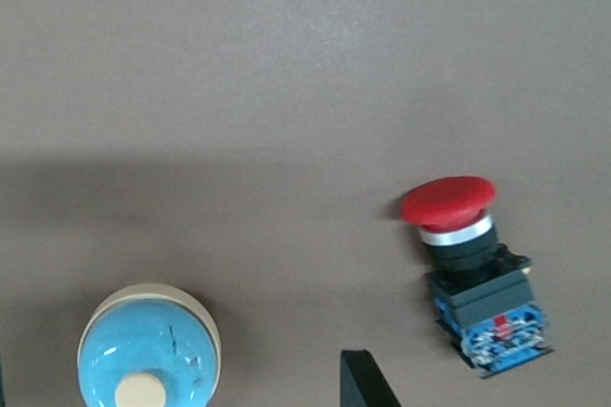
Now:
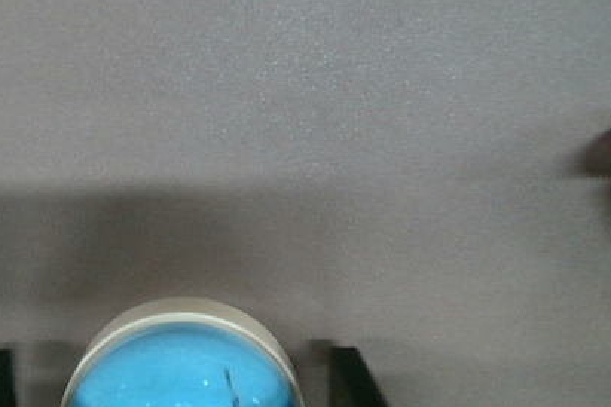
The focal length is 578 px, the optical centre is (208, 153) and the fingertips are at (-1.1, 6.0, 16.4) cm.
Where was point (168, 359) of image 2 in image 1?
[139, 319]
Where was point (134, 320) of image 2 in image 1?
[122, 296]
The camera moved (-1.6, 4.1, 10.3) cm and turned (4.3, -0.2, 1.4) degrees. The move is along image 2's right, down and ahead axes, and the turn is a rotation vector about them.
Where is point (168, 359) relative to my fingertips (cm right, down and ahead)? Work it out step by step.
In image 1: (139, 319)
Lens distortion: small, but the point shifts too little to triangulate reliably
Depth by eye ≈ 13.0 cm
Right of the camera = (x - centre x) × depth / focal length = (168 - 208) × 13.0 / 578 = -0.9 cm
Down from the camera = (y - centre y) × depth / focal length = (359 - 153) × 13.0 / 578 = 4.6 cm
Offset = (right, down, depth) - fingertips = (-0.9, 4.6, 13.0) - (-1.1, 6.0, 16.4) = (0.2, -1.4, -3.4) cm
Would the fingertips close on that exact spot? maybe
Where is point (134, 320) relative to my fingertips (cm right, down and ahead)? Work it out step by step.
In image 1: (122, 296)
Lens distortion: small
With the camera's turn undone = (122, 296) rotated by (-4.3, 0.2, -1.4) degrees = (126, 345)
Shift in y = 345 - 320 = 25 px
Pixels from centre = 345 - 153 = 192 px
Depth = (focal length × move down - pixels from centre × move ahead) / shift = (578 × 4.1 - 192 × 10.3) / 25 = (2369.8 - 1977.6) / 25 = 392.2 / 25 = 15.7 cm
Right of the camera = (x - centre x) × depth / focal length = (134 - 208) × 15.7 / 578 = -2.0 cm
Down from the camera = (y - centre y) × depth / focal length = (320 - 153) × 15.7 / 578 = 4.5 cm
Offset = (right, down, depth) - fingertips = (-2.0, 4.5, 15.7) - (-1.1, 6.0, 16.4) = (-0.9, -1.5, -0.7) cm
Would the fingertips close on that exact spot? maybe
